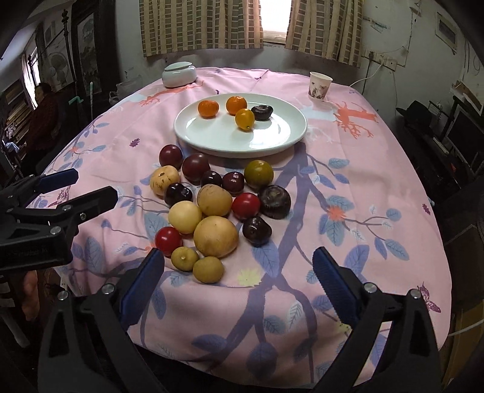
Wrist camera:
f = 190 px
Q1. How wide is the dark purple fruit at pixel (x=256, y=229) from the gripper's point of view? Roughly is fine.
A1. 33 mm

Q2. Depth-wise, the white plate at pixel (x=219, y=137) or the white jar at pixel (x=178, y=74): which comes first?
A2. The white plate

